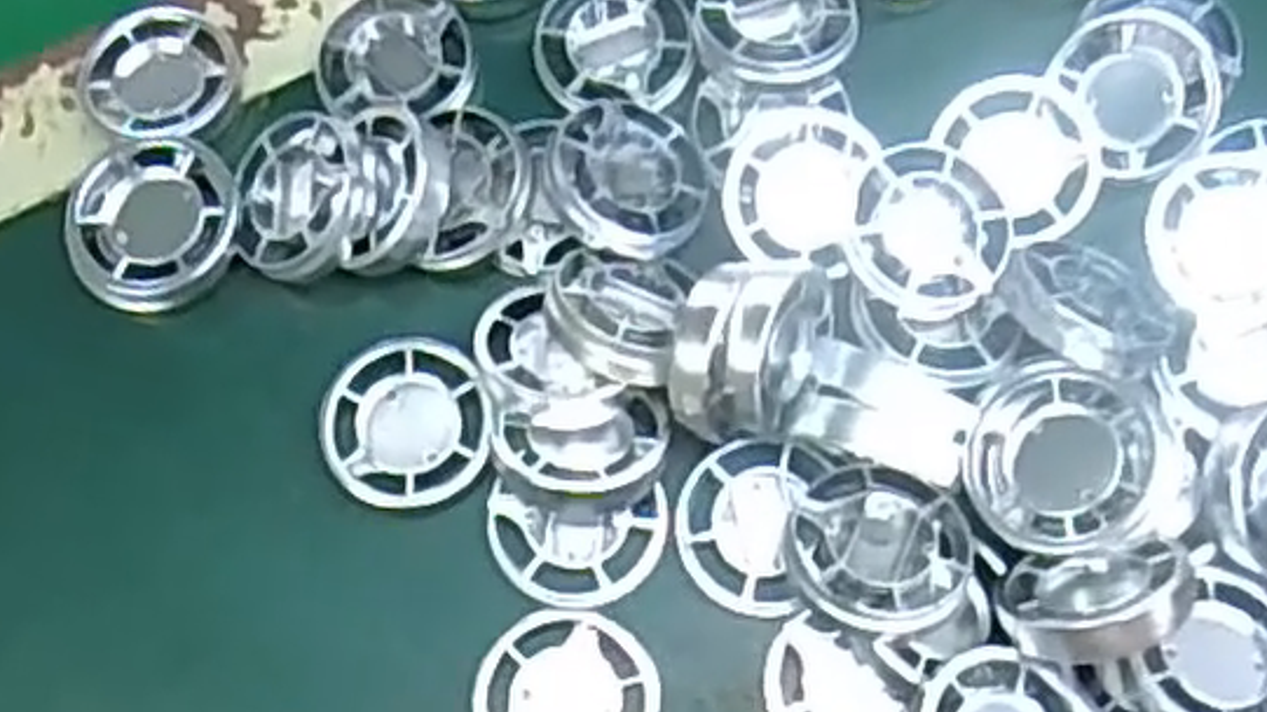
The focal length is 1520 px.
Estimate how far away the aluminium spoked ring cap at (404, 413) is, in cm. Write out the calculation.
Edges: (404, 336), (404, 511)
True size ≈ 4.0 cm
Size in the image = 511 - 336 = 175 px
Distance from the camera = focal length * true size / size in the image = 1520 * 4.0 / 175 = 34.7 cm
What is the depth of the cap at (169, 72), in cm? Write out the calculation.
Edges: (77, 72), (242, 72)
True size ≈ 4.1 cm
Size in the image = 242 - 77 = 165 px
Distance from the camera = focal length * true size / size in the image = 1520 * 4.1 / 165 = 37.8 cm
